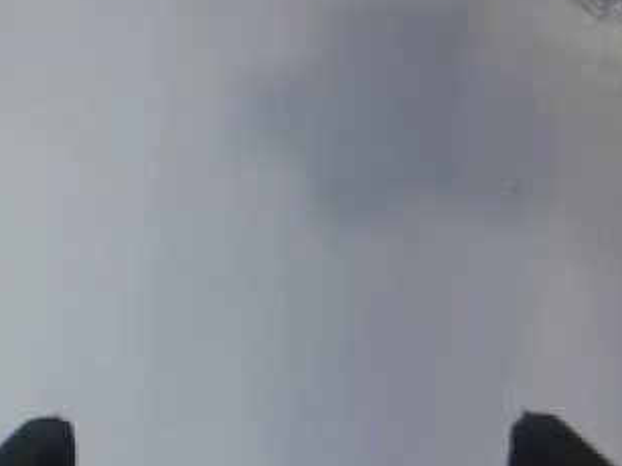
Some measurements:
Find the real distance, not the image one, between the point at (262, 130) and the point at (497, 177).
roughly 71 mm

What distance is there between the point at (49, 282) and the point at (31, 353)?
roughly 20 mm

Camera-to-point at (497, 177) range?
roughly 292 mm

quick q: the point at (319, 207) under 500 mm from the cam? Reply YES or NO.
YES

Estimate the distance from the camera to the point at (529, 236).
roughly 295 mm

What's the distance to the point at (262, 130) from the camera position?
roughly 276 mm

How far into the scene is the point at (108, 379), counting from the camera?
roughly 270 mm

Please estimate how far the point at (108, 379) lies from the point at (529, 236).
roughly 128 mm

